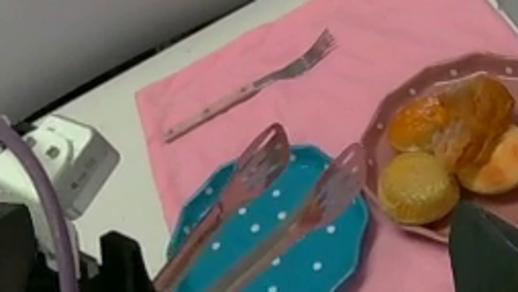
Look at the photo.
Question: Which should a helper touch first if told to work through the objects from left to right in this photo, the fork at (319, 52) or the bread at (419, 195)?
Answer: the fork

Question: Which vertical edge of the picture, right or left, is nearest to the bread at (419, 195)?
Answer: right

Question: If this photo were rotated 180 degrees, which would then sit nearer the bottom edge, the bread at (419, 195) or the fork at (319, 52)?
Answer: the fork

